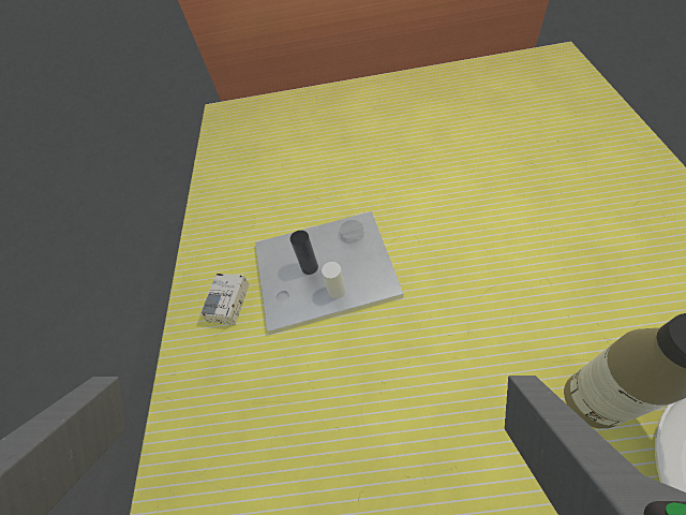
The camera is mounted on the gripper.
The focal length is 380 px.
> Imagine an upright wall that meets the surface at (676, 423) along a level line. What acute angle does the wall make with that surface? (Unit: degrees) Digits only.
64
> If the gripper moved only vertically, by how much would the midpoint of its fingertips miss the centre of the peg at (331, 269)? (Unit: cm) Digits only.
18.1
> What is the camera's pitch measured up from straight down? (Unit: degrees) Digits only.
35
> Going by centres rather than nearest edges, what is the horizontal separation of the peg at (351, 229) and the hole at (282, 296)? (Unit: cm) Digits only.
11.2
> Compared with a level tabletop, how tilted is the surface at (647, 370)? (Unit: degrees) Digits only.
69
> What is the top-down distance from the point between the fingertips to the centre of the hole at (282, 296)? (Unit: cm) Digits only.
19.8
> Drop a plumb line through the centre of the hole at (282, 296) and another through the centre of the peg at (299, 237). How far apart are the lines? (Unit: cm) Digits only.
4.6
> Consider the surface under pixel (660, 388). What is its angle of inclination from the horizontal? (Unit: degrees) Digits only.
69
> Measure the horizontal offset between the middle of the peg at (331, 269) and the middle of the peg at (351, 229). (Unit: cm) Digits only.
7.9
